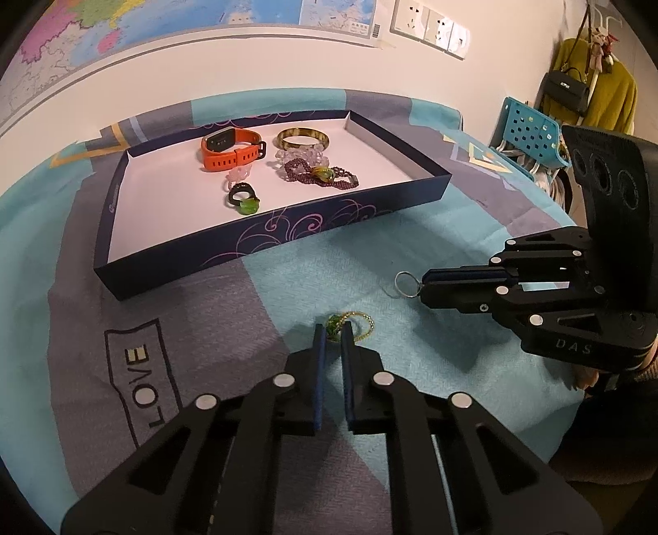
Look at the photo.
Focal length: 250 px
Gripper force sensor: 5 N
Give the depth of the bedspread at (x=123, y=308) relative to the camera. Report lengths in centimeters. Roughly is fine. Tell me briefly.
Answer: 12cm or so.
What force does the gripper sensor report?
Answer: The gripper force sensor reports 5 N.
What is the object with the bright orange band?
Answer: A watch or fitness tracker
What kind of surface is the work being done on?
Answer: The work is on a surface covered with a teal and grey patterned cloth.
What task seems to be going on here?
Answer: Sorting jewelry into a box
